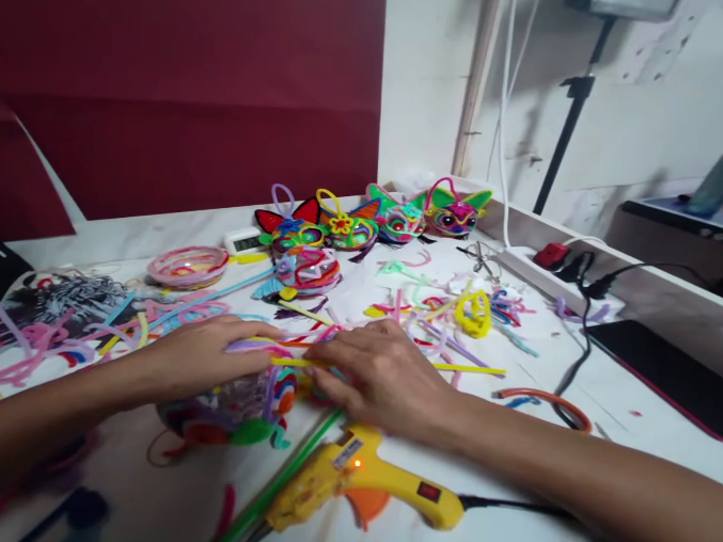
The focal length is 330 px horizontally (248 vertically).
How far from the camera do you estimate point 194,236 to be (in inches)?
22.32

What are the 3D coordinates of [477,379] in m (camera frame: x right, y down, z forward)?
(0.120, 0.148, 0.354)

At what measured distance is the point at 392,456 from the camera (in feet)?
0.949

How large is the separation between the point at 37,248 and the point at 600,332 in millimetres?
834

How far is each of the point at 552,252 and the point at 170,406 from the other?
48.7 cm

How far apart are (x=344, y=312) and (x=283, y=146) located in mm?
365

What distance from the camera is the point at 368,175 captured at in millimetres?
635

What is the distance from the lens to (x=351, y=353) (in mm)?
241

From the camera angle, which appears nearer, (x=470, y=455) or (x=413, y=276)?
(x=470, y=455)

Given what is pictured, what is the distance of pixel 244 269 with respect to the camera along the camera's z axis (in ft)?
1.791

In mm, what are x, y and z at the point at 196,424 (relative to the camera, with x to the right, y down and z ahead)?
(-119, 146, 250)

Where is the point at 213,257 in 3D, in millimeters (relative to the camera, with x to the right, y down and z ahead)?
(-240, -32, 539)

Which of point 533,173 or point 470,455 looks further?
point 533,173

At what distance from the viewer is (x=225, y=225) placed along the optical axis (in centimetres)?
56.2

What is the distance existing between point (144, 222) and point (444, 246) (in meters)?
0.510

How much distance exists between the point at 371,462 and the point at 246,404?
0.113 meters

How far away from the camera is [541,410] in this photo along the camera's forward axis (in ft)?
1.073

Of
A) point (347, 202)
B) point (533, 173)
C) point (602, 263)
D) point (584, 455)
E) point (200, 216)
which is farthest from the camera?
point (533, 173)

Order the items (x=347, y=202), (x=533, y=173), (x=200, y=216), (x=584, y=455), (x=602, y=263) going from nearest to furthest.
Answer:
(x=584, y=455) → (x=602, y=263) → (x=200, y=216) → (x=347, y=202) → (x=533, y=173)

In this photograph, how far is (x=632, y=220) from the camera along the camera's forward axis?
93.0 centimetres

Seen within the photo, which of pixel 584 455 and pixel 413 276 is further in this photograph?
pixel 413 276

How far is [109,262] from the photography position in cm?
56.8

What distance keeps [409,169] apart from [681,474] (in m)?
0.632
